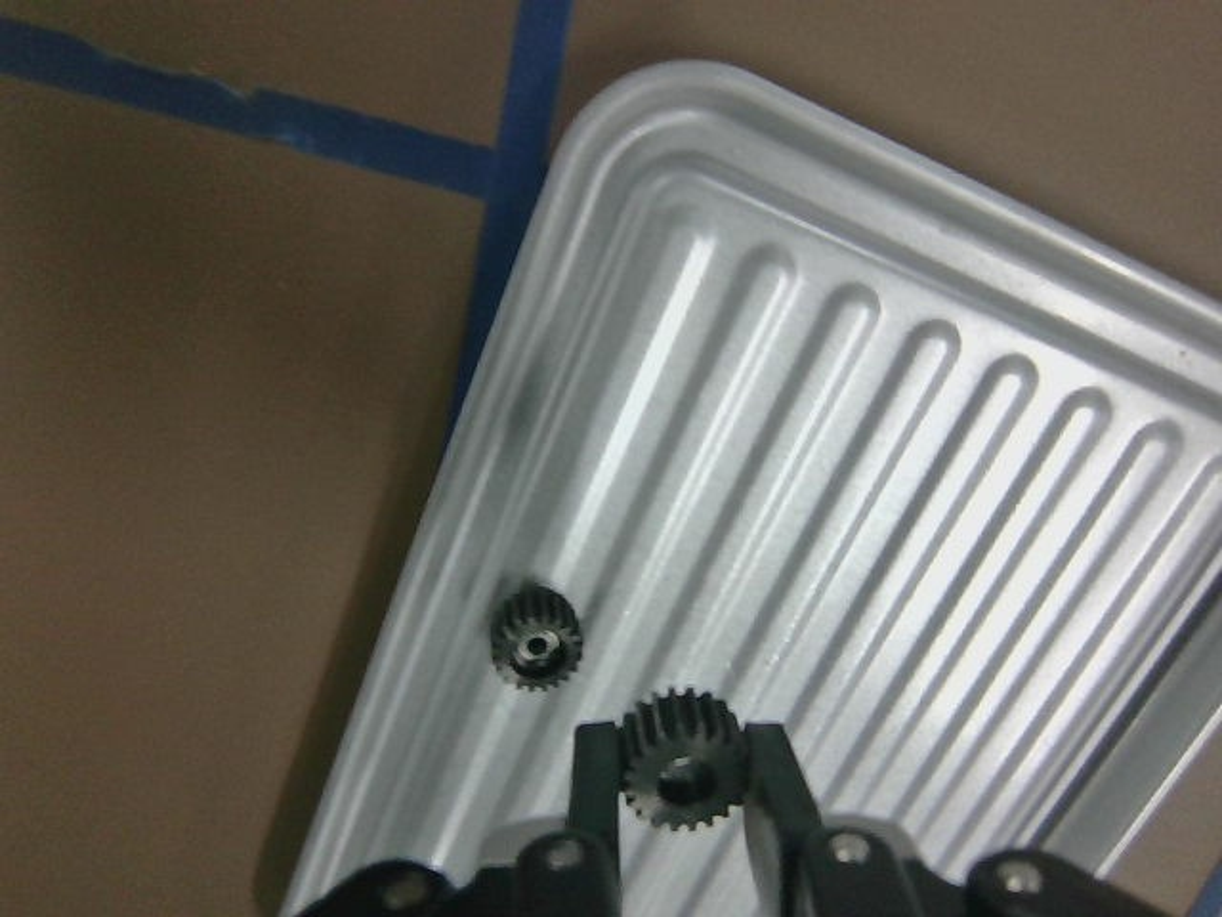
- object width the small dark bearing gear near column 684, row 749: 1.9 centimeters.
